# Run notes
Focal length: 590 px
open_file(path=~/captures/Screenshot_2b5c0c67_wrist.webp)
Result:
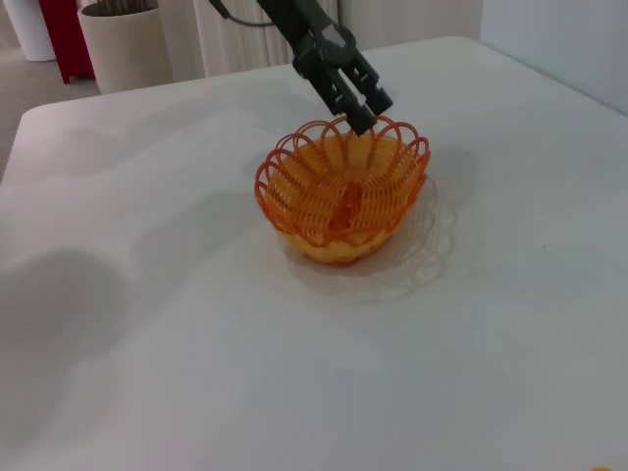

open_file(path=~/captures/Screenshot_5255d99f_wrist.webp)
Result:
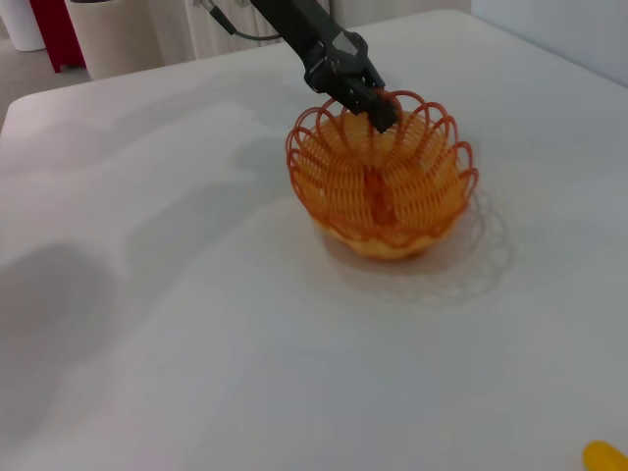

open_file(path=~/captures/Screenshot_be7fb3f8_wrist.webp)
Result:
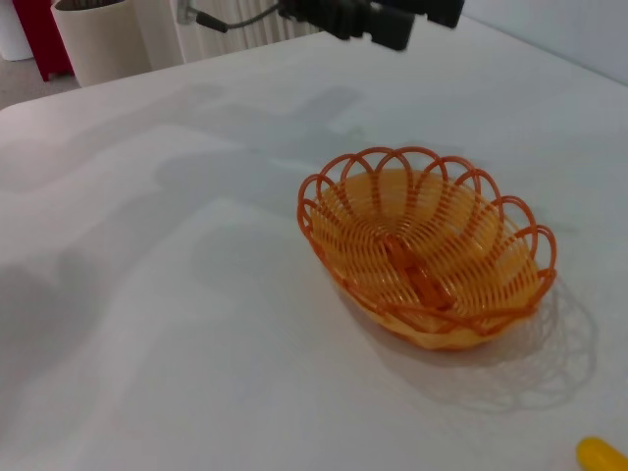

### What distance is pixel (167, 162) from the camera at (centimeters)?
54.0

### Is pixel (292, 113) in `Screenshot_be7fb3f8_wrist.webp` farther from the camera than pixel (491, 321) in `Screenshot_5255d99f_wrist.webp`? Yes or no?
yes

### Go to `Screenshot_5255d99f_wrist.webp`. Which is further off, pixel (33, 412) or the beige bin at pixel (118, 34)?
beige bin at pixel (118, 34)

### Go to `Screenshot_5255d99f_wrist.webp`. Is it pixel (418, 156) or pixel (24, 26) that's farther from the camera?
pixel (24, 26)

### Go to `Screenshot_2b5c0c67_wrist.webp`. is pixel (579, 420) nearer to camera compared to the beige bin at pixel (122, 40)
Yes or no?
yes

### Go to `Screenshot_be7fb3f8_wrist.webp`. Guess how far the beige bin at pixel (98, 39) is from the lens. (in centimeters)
189.4

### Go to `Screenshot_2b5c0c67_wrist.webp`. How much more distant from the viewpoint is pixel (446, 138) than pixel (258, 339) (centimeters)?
21.2

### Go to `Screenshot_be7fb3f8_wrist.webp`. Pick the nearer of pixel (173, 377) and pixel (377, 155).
pixel (173, 377)

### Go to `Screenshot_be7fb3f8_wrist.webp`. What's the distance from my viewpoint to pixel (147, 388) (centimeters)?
32.5

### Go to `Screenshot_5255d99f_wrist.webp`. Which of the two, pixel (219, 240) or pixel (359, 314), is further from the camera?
pixel (219, 240)

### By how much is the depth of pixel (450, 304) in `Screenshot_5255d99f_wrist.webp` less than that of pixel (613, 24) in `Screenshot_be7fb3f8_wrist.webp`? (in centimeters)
20.2

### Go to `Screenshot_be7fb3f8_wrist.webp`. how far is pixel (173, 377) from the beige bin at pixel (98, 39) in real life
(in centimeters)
182.2

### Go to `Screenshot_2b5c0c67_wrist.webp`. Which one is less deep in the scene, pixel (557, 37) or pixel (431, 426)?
pixel (431, 426)

